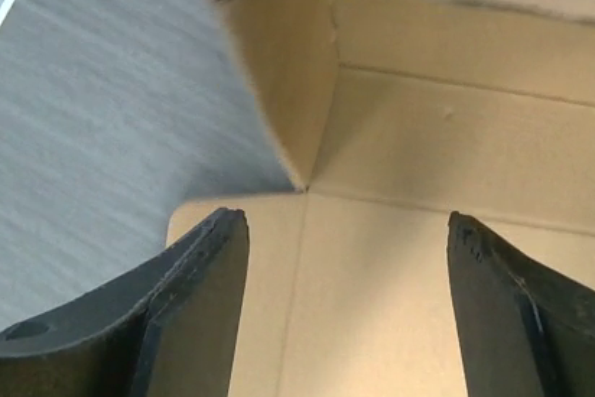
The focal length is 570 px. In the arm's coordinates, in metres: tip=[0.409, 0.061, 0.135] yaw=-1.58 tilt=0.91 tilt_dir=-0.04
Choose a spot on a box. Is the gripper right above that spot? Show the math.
Box: pixel (520, 59)
Going straight down, the gripper lands at: (340, 202)
Offset right in the image ≈ 0.083 m
Offset up in the image ≈ 0.066 m
Image right, in the arm's axes = (cos(yaw), sin(yaw)) = (cos(-1.58), sin(-1.58)) = (-0.009, -1.000)
Image up, in the arm's axes = (-sin(yaw), cos(yaw)) = (1.000, -0.009)
Move = offset right × image right + offset up × image up = 0.083 × (-0.009, -1.000) + 0.066 × (1.000, -0.009) = (0.065, -0.084) m
Target = tip + move = (0.409, 0.061) + (0.065, -0.084) = (0.474, -0.023) m
Length of the move = √(0.065² + (-0.084)²) = 0.106 m
Lined up (within 0.02 m)? 0.106 ≥ 0.02, so no
